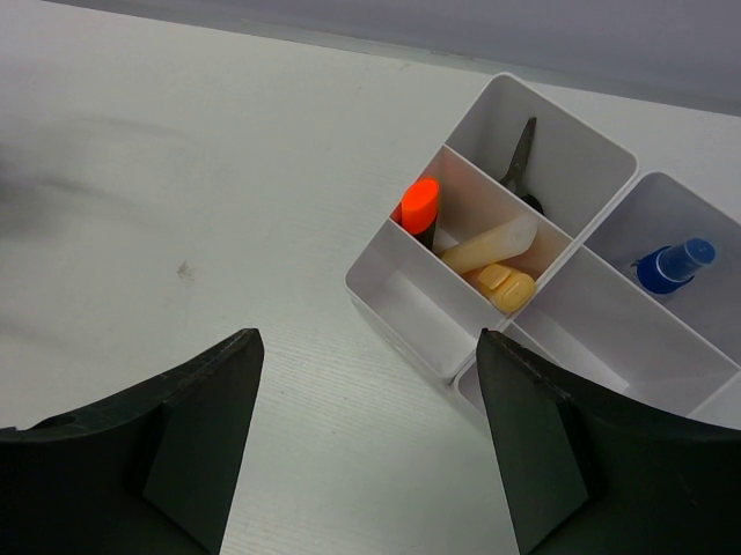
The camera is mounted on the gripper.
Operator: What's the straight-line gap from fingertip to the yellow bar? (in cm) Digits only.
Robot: 11.9
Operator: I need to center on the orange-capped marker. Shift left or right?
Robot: right
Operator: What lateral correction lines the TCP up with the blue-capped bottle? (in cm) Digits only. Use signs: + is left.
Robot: -15.3
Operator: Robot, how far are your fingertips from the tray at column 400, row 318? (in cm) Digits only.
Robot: 20.2
